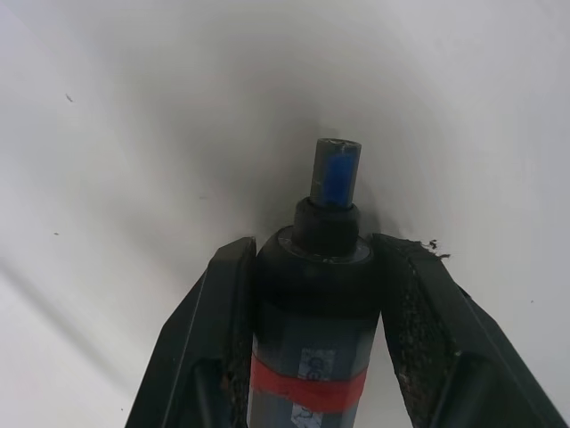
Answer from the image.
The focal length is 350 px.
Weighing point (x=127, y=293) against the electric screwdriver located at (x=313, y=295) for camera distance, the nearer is the electric screwdriver located at (x=313, y=295).
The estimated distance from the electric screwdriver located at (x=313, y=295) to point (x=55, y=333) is 0.104 metres.
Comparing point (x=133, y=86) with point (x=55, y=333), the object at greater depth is point (x=55, y=333).
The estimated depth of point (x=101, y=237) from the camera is 0.108 metres.
